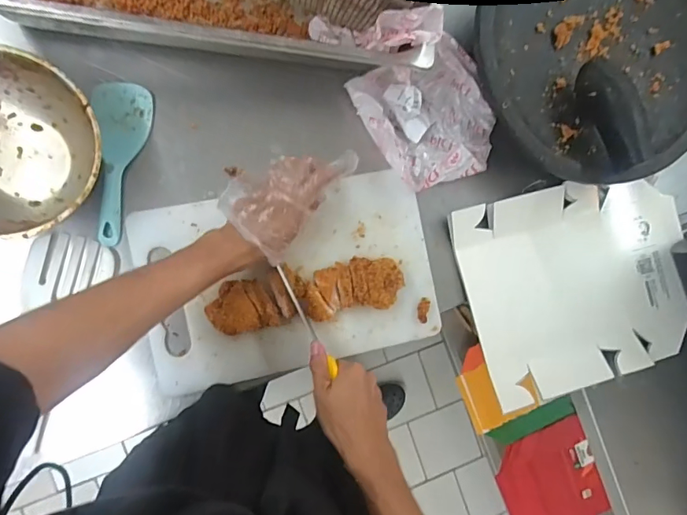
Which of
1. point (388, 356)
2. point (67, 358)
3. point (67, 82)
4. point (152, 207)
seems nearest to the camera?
point (67, 358)

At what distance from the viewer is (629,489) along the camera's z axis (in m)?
0.661

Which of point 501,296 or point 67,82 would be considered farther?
point 501,296

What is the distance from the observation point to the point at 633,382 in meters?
0.652

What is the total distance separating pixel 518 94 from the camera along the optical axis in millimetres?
596

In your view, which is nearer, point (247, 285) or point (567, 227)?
point (247, 285)

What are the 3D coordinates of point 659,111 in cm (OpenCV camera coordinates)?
(43.1, -19.9, 63.4)

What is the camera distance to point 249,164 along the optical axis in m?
0.605

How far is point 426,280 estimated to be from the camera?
621mm

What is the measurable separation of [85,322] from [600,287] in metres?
0.642

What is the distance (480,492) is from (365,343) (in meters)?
1.153

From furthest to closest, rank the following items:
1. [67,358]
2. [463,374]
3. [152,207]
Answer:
[463,374]
[152,207]
[67,358]

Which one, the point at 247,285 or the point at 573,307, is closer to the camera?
the point at 247,285

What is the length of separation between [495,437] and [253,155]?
1018mm

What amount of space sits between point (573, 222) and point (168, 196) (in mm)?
551

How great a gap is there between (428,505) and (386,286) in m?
1.178

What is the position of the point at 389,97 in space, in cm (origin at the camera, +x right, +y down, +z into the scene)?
(6.1, -20.9, 61.3)

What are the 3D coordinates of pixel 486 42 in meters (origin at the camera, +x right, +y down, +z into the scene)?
(0.177, -0.267, 0.582)

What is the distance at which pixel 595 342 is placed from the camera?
643 millimetres

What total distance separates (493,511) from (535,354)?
1.102 m

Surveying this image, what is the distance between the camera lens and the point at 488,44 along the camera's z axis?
0.582 metres

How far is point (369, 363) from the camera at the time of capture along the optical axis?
1436mm

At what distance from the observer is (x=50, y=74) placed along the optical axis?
498 millimetres
